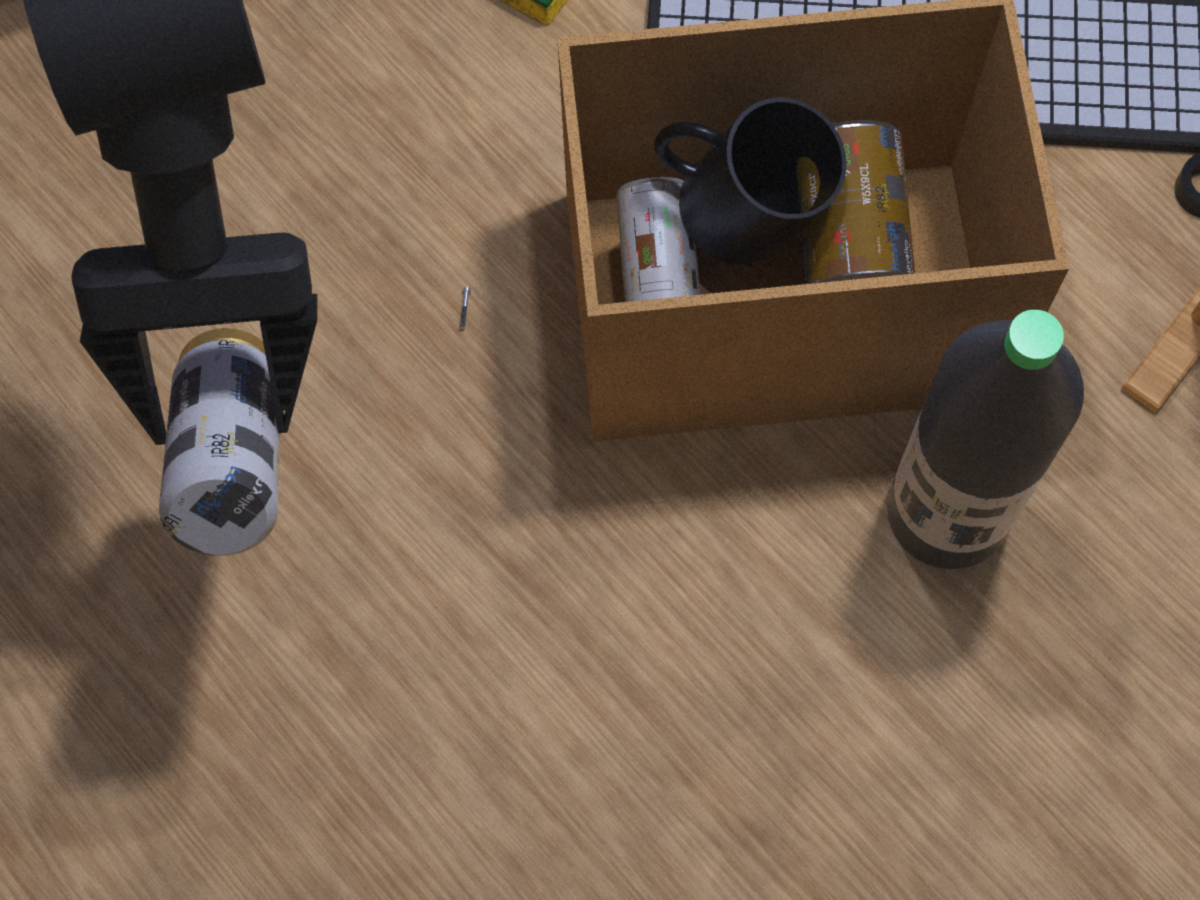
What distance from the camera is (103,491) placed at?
138.2cm

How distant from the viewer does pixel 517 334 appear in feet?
4.66

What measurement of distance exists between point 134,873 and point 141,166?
1.704 feet

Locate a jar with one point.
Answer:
(220, 446)

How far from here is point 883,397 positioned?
136.7 cm

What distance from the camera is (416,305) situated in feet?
4.69

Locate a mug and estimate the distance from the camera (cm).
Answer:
[761,174], 135.5 cm

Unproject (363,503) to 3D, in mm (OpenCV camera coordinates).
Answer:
(-169, 38, 1376)

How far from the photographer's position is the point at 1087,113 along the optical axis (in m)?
1.46

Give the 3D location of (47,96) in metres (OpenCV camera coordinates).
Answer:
(-0.430, -0.275, 1.495)

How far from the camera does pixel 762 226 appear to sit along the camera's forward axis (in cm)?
126.1

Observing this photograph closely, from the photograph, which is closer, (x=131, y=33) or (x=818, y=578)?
(x=131, y=33)

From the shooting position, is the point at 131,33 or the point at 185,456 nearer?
the point at 131,33

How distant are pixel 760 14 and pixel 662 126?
19.0 centimetres

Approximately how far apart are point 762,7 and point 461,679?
0.57 m

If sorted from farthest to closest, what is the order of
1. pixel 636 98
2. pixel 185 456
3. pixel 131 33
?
pixel 636 98, pixel 185 456, pixel 131 33

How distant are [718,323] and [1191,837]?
18.62 inches

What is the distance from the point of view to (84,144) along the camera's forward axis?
1.48 metres

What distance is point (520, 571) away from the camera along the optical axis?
53.43 inches
